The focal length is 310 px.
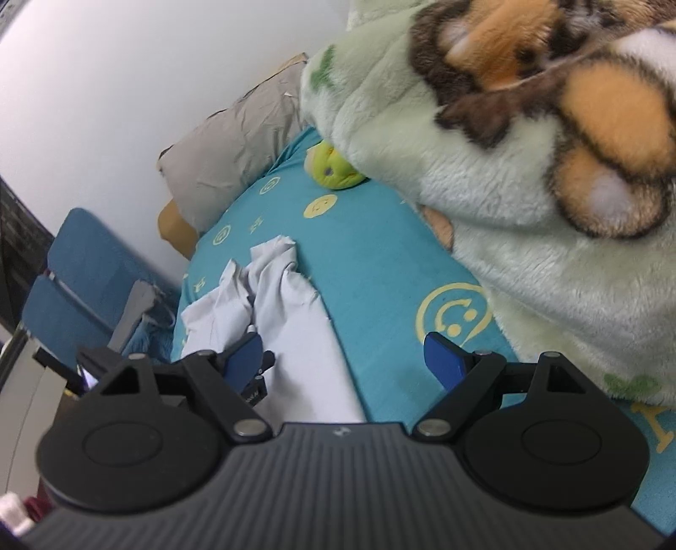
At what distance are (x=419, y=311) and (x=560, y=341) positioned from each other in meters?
0.147

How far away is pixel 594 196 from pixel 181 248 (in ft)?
4.091

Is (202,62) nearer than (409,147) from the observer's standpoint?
No

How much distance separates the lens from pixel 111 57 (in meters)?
0.805

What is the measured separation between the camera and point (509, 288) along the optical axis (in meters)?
0.165

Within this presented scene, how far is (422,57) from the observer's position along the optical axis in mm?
143

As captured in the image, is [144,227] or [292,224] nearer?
[292,224]

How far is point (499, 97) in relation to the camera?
0.369ft

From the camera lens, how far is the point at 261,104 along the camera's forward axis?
94.5 centimetres

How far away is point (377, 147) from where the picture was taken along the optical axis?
0.188m

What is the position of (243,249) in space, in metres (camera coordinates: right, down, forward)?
(-0.225, -0.025, 0.690)

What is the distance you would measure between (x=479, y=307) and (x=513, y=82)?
187mm

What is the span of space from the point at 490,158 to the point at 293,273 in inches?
12.91

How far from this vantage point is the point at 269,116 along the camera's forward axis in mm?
940

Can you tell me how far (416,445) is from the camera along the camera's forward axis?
0.171ft

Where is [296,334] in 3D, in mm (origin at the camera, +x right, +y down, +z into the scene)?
(-54, 86, 357)

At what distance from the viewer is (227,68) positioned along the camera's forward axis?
3.306ft

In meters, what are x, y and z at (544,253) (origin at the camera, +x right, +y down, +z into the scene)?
(0.093, -0.003, 0.124)

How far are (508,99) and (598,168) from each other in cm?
5.2

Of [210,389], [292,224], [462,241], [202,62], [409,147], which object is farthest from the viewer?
[202,62]

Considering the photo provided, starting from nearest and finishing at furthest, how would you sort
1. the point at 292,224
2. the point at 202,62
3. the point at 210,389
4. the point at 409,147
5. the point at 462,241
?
the point at 210,389
the point at 409,147
the point at 462,241
the point at 292,224
the point at 202,62

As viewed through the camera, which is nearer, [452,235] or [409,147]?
[409,147]

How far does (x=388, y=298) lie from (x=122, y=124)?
4.158 feet
